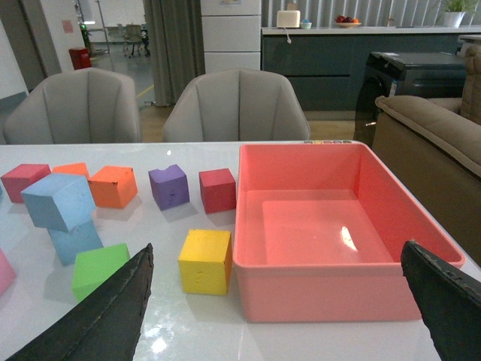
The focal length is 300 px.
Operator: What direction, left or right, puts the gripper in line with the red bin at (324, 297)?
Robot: right
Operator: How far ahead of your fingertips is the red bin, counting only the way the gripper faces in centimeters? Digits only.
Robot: 15.1
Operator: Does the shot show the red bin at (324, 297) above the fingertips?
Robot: no
